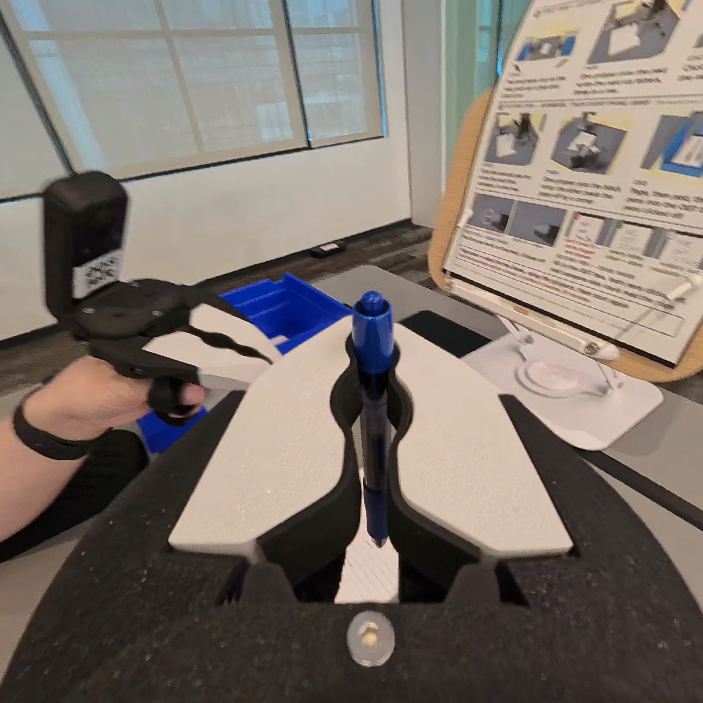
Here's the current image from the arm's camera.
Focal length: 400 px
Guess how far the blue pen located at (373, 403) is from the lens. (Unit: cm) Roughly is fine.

12 centimeters

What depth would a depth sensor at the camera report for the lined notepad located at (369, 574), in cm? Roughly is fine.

35 centimeters

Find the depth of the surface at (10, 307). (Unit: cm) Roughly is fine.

245 centimeters

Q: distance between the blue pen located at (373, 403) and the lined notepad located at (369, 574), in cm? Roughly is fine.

29 centimeters

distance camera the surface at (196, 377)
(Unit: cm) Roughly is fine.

26 centimeters

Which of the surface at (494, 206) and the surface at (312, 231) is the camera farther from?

The surface at (312, 231)

